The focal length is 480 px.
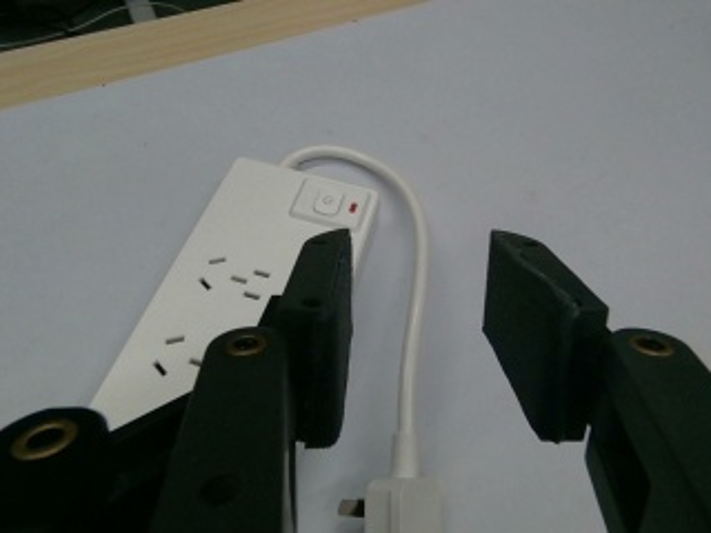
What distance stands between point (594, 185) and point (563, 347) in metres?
0.27

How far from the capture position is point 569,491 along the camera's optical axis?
0.21 m

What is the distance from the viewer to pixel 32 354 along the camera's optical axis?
23.8 centimetres

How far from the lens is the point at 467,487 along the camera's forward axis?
208mm

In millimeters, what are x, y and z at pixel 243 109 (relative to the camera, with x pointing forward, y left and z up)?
(335, 76, 107)

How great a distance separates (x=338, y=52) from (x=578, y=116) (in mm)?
187

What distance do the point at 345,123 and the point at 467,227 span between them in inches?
4.51

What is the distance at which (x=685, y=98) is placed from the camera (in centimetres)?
36.0

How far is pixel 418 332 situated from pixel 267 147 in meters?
0.17

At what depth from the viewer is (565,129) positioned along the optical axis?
33.4 centimetres

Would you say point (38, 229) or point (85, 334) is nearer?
point (85, 334)

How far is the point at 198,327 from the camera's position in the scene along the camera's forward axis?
0.727 feet

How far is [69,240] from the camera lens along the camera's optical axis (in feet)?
0.90

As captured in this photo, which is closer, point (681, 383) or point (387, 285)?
point (681, 383)

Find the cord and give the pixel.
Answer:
(418,276)

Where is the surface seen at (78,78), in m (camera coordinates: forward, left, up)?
(0.352, 0.195, 0.133)

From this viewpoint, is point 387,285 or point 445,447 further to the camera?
point 387,285

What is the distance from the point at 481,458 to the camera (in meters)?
0.21
